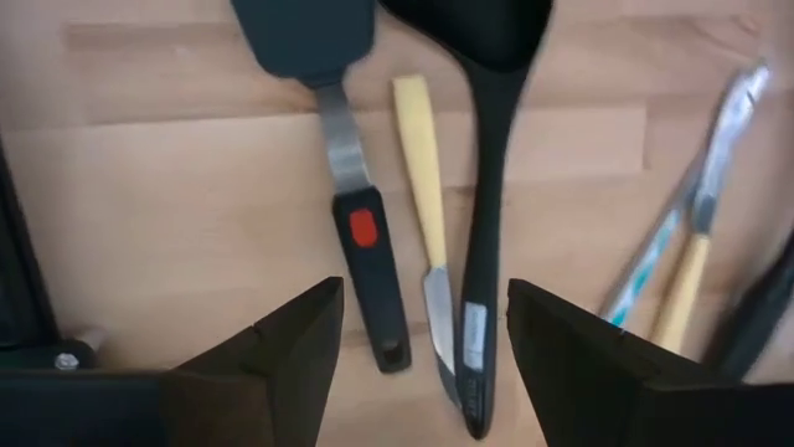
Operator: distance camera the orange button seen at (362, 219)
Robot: 21 cm.
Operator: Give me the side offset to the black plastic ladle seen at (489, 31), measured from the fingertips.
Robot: 4 cm to the right.
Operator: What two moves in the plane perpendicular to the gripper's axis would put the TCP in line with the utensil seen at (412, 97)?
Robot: 0 cm to the left, 4 cm up.
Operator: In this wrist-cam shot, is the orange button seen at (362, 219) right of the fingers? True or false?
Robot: False.
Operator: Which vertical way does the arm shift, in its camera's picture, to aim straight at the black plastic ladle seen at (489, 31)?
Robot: Up.
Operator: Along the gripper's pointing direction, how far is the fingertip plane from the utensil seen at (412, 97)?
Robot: 13 cm.
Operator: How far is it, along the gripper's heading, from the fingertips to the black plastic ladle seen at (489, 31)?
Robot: 13 cm.
